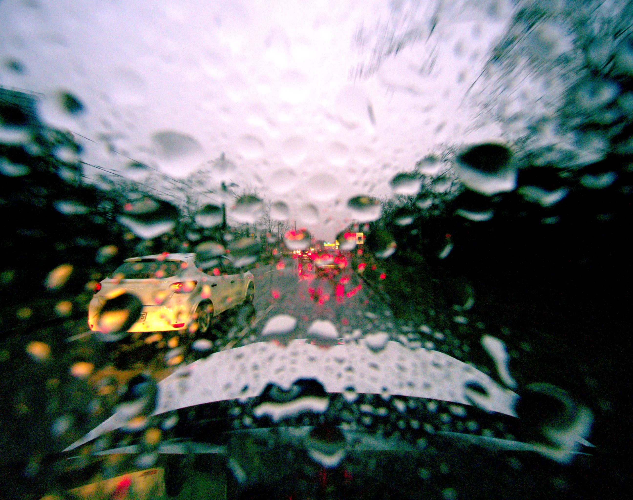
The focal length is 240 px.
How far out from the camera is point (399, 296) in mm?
7127

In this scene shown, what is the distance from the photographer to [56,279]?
13.8 meters

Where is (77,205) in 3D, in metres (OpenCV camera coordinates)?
(-17.36, -3.04, 16.91)

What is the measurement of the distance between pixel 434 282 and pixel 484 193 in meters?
5.20

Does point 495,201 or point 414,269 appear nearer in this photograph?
point 495,201

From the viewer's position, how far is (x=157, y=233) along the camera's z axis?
4894 cm

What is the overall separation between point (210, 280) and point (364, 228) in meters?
32.8

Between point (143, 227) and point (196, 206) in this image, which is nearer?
point (143, 227)

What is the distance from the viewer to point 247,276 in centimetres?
639

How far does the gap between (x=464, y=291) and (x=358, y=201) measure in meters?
29.9

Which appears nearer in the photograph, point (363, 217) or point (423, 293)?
point (423, 293)

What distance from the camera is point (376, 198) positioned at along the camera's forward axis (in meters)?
35.0

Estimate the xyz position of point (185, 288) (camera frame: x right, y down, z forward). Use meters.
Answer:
(-2.14, 0.62, 3.75)

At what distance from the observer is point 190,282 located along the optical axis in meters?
3.97

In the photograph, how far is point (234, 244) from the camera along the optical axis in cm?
2771

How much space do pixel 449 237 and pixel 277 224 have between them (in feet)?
80.4

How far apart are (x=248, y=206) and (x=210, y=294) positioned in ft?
64.2

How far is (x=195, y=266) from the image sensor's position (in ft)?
12.9

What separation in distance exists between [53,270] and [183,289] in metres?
31.9

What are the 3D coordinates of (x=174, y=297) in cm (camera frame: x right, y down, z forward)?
(-215, 71, 348)

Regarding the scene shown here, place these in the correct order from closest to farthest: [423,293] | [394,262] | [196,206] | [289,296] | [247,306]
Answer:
[247,306] < [423,293] < [289,296] < [394,262] < [196,206]

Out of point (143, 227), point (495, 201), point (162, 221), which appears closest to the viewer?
point (495, 201)

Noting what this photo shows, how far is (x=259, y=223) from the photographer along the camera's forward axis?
1117 inches
